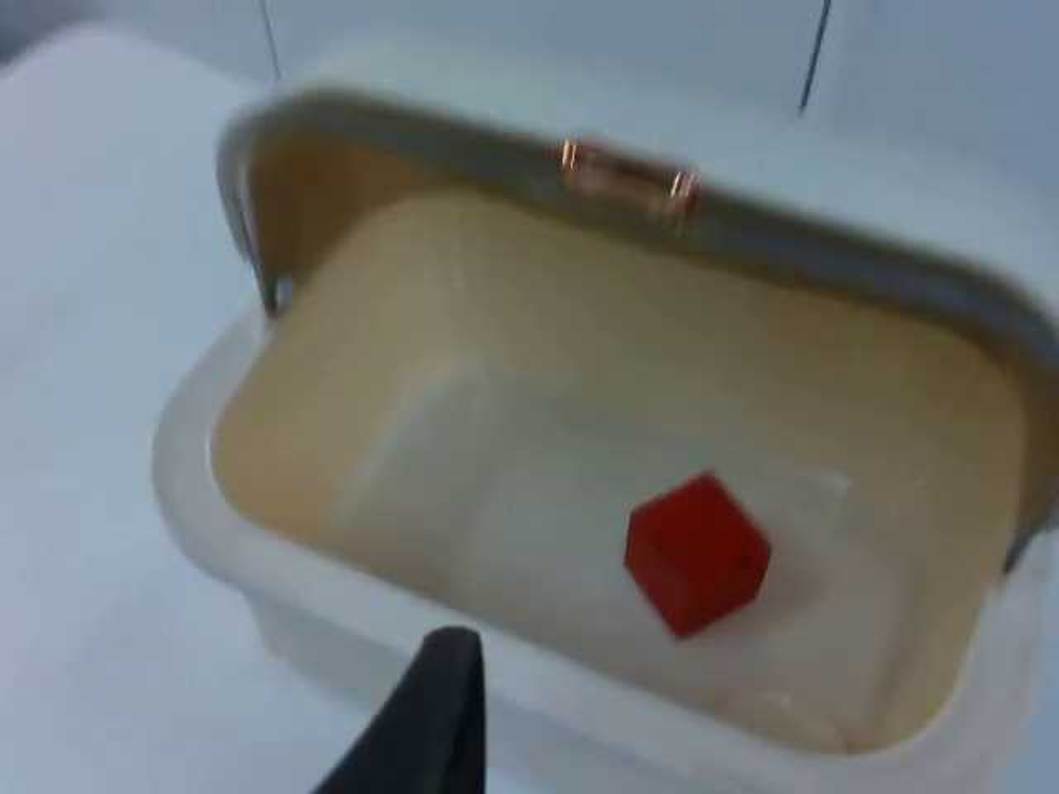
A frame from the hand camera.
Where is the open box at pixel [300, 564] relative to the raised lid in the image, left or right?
Left
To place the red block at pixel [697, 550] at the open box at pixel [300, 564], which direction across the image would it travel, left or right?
Left
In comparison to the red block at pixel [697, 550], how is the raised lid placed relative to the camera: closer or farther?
Closer
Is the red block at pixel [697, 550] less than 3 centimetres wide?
No
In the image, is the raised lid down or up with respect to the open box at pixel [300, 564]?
Up
